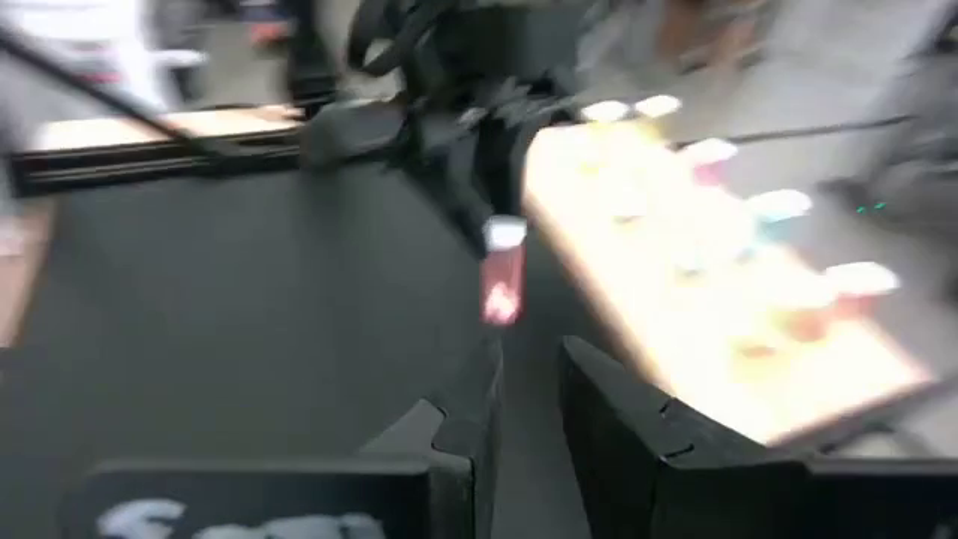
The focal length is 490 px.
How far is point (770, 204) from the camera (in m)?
0.391
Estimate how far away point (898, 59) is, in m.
4.043
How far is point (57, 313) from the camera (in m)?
0.483
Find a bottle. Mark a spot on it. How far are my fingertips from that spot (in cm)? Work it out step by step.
Where the fingertips would meet: at (528, 354), depth ≈ 10.9 cm
Bottle: at (503, 231), depth ≈ 28.4 cm
Forward = object depth - fingertip depth = 28.4 - 10.9 = 17.5 cm
Right of the fingertips ≈ 0.3 cm
Down from the fingertips ≈ -4.2 cm
Total distance = √(forward² + right² + down²) = √(17.5² + 0.3² + (-4.2)²) = 18.0 cm
